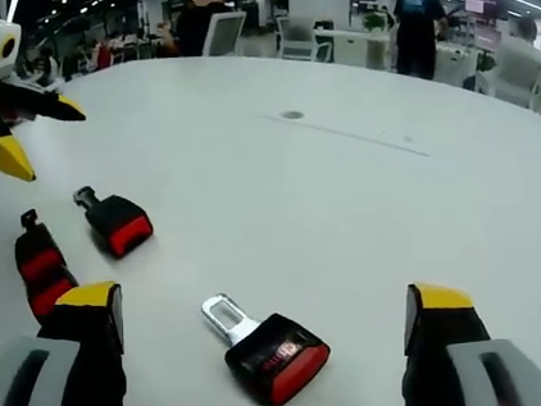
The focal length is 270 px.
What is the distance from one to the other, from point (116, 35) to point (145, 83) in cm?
601.8

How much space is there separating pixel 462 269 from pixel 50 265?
0.37m

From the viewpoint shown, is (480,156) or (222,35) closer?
(480,156)

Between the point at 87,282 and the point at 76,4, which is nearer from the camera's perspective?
the point at 87,282

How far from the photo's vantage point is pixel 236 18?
55.64 inches

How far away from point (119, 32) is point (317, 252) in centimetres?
697.9

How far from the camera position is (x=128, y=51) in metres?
4.49

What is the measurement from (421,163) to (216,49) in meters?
1.49

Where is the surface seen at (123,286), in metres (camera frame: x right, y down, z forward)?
(-0.125, 0.076, 0.204)

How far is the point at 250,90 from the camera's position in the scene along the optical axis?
0.66m

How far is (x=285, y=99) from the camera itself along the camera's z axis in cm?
58.4

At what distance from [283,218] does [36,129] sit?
0.85m

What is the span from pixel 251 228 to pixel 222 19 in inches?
60.03

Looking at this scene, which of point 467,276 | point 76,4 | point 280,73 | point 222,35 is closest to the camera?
point 467,276

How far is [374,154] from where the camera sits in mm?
366

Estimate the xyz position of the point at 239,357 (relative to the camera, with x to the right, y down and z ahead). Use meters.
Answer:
(-0.017, 0.091, 0.139)

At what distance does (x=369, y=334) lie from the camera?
0.551ft

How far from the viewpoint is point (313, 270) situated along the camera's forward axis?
218mm

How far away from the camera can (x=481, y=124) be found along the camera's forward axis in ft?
1.51

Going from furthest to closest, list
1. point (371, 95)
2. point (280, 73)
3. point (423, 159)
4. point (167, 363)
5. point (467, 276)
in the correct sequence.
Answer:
point (280, 73) > point (371, 95) > point (423, 159) > point (467, 276) > point (167, 363)

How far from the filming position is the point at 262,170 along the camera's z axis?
0.34 m

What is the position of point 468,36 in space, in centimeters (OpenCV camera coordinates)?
(265.8, -203.8, 231.2)

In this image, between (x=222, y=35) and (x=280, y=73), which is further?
(x=222, y=35)
